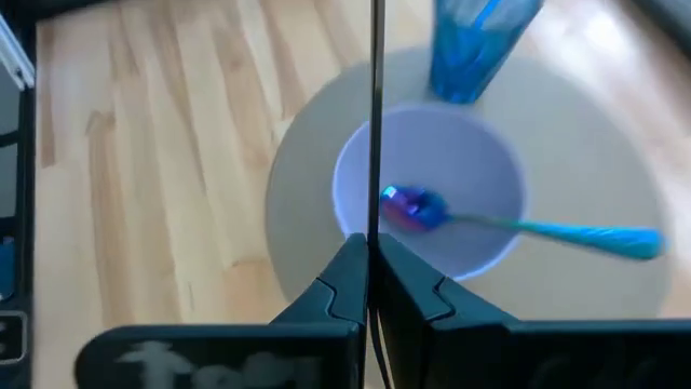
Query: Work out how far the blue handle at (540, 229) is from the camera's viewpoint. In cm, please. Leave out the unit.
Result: 23.7
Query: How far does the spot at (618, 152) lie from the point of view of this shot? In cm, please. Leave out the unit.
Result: 34.6
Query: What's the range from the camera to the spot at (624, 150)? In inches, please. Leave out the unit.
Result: 13.6
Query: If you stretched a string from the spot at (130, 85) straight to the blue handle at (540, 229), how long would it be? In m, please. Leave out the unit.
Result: 0.469
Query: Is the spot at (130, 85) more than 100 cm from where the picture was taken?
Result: no
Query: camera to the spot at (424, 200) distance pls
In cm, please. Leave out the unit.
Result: 30.9
